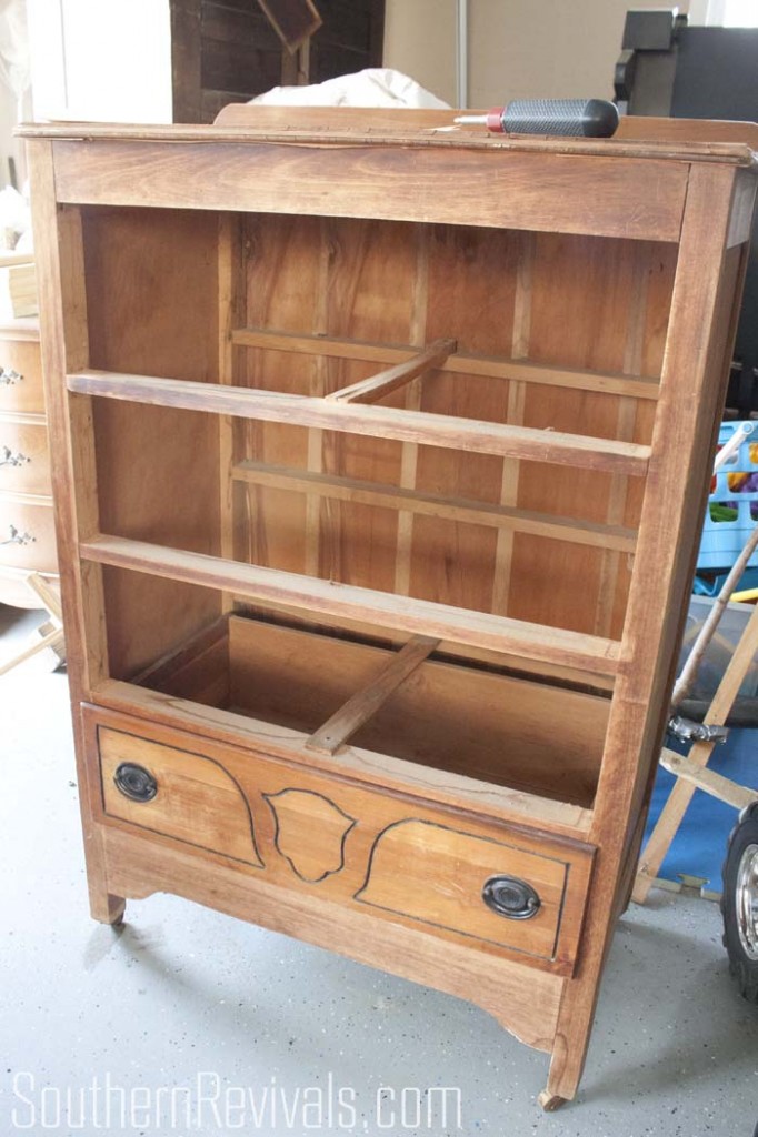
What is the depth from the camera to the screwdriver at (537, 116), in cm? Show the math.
Opposite edges: (454, 119), (619, 118)
Actual span parallel to the image plane ≈ 19.3 cm
Span in pixels = √((619 − 454)² + (119 − 118)²) = 165 px
Focal length ≈ 960 px
Distance = focal length × actual span ÷ span in pixels = 960 × 19.3 ÷ 165 = 112.3 cm
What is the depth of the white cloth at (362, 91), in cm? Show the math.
Opposite edges: (251, 100), (448, 104)
Actual span parallel to the image plane ≈ 39.3 cm
Span in pixels = √((448 − 251)² + (104 − 100)²) = 197 px
Distance = focal length × actual span ÷ span in pixels = 960 × 39.3 ÷ 197 = 191.5 cm
